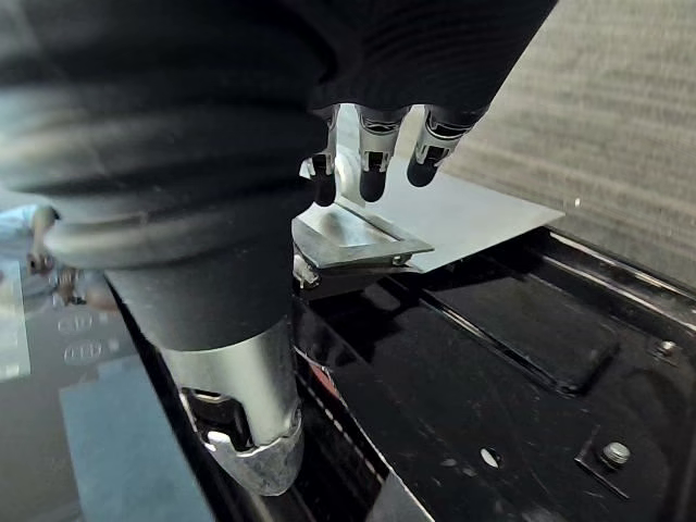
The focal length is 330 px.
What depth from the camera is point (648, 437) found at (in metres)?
0.147

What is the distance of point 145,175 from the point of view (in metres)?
0.043

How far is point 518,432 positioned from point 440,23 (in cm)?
15.2

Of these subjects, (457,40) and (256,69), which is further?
(457,40)

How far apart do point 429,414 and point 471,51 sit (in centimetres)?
13.3

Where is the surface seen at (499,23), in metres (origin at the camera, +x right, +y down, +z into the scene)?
(0.030, -0.046, 0.061)

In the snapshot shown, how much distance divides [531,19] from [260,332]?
0.077 m

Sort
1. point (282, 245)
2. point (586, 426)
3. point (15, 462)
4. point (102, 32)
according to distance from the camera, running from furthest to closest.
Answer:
point (586, 426) > point (15, 462) > point (282, 245) > point (102, 32)

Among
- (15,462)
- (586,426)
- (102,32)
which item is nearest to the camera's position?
(102,32)

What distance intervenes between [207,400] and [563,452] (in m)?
0.147

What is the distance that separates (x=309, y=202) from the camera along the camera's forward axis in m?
0.062

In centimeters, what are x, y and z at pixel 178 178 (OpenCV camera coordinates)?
(-2.1, -1.3, 4.4)

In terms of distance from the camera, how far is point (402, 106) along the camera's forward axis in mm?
83

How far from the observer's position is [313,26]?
0.048m

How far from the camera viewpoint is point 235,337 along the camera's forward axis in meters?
0.063

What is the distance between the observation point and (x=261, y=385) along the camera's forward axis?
0.231 ft

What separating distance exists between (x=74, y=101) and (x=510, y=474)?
0.165 meters

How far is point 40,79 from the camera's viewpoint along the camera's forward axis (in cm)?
3.9

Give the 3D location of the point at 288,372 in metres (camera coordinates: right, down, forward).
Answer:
(-0.012, 0.023, 0.076)

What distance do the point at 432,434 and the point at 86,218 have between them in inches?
4.80

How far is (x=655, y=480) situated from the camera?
13.2 cm

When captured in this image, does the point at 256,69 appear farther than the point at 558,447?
No

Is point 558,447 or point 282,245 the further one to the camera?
point 558,447
